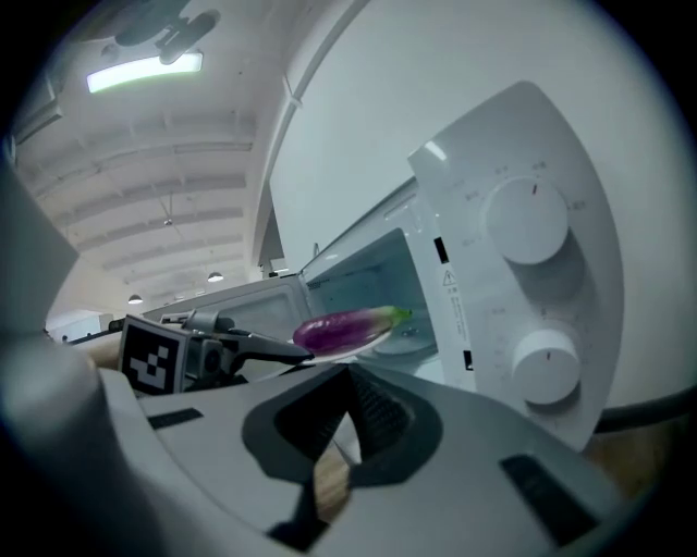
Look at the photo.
Question: What's the range from the camera to the point at <410, 133>?
Answer: ~16.2 inches

Question: please estimate depth for the point at <277, 186>
Answer: ~59.4 inches

Question: The point at <469, 168> — depth?
Answer: ~2.8 inches

Question: How far from the camera would you say the point at <308, 255> is?
Answer: ~46.1 inches

Question: So how far away from us is the point at <254, 230> in this picture?
Answer: ~107.1 inches

